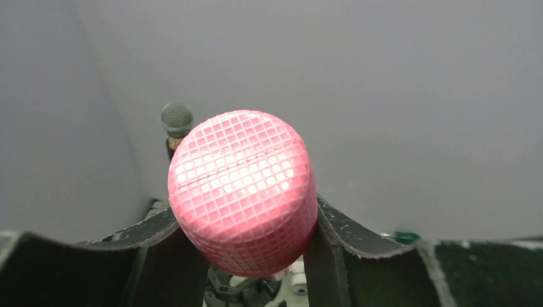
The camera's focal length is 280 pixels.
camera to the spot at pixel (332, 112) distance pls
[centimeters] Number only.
53
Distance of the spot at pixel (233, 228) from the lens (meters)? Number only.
0.08
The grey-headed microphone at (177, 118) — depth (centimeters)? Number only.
41
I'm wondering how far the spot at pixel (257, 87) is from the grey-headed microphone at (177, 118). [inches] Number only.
7
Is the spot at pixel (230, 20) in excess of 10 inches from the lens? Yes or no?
Yes.
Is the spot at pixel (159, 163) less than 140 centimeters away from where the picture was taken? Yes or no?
Yes.
